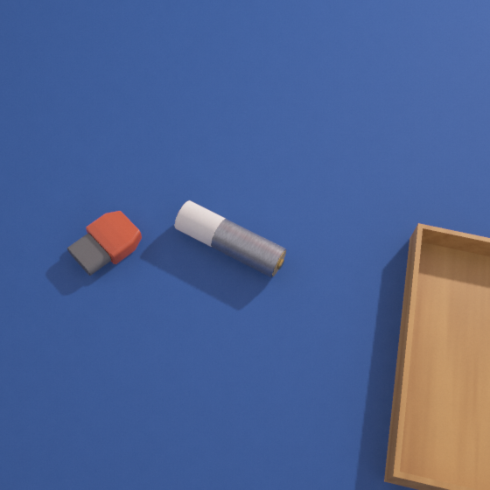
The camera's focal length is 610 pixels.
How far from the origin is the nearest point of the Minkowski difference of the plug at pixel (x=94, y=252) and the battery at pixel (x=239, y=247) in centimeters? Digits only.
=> 1.5
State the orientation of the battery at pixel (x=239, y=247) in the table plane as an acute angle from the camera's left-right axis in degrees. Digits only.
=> 29
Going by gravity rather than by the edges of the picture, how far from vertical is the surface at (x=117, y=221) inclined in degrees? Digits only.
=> 81
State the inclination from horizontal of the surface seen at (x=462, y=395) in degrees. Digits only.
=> 0
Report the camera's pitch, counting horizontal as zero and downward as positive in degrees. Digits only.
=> 61
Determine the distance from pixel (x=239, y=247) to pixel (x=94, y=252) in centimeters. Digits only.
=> 6.4
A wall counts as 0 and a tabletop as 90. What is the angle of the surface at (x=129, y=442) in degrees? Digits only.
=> 90
